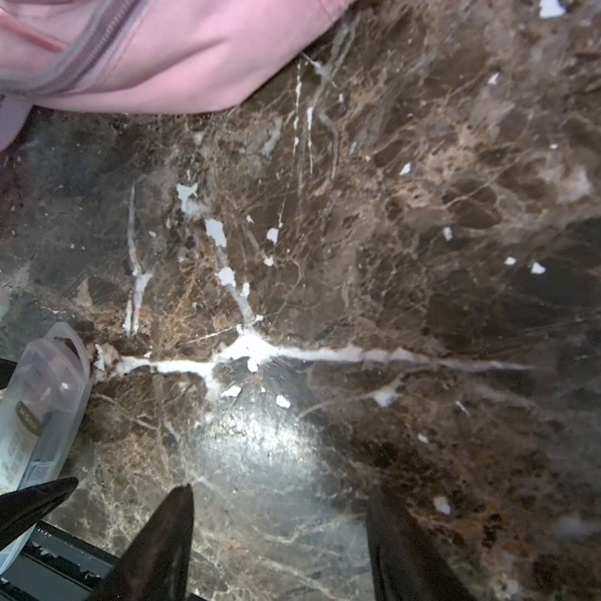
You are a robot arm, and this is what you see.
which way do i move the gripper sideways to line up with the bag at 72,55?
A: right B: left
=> B: left
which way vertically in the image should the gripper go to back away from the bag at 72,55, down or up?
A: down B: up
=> A: down
